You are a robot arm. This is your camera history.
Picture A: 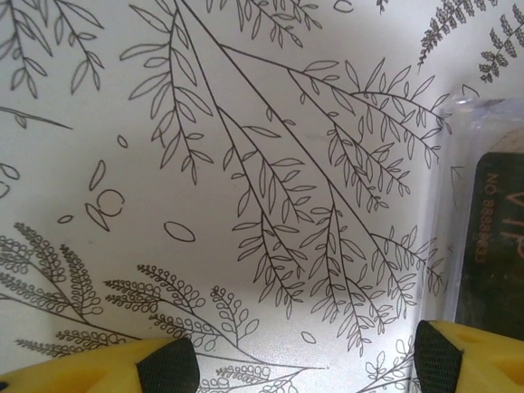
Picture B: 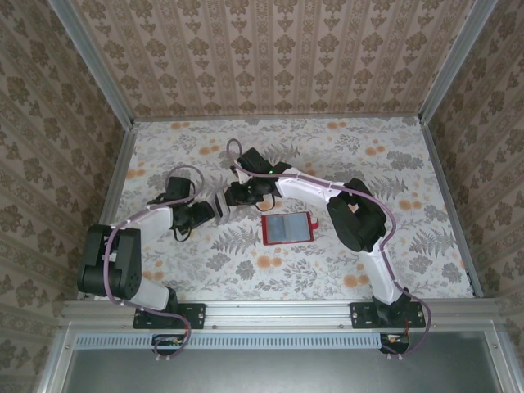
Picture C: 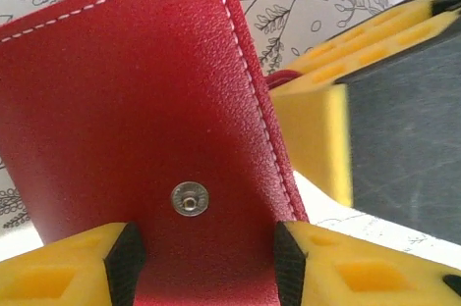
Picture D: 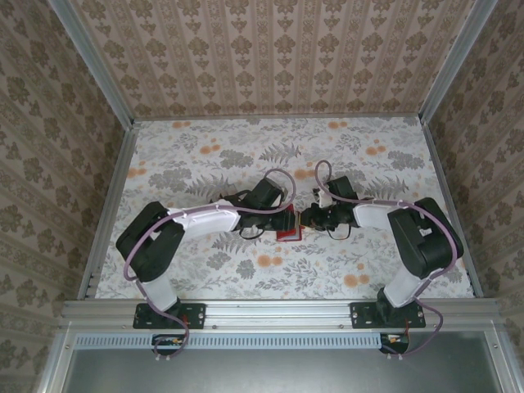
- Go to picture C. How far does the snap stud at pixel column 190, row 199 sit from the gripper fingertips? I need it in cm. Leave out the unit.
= 1.1
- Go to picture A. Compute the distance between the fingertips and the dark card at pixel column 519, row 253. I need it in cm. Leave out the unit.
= 6.0
